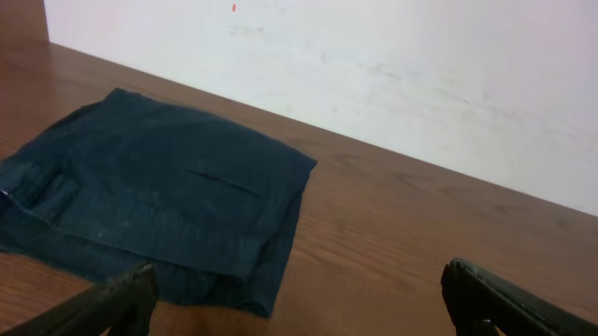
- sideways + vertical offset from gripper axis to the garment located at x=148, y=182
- 5.6 inches left; 2.5 inches down.
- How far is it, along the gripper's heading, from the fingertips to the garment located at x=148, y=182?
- 6.9 inches.
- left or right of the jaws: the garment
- Left.
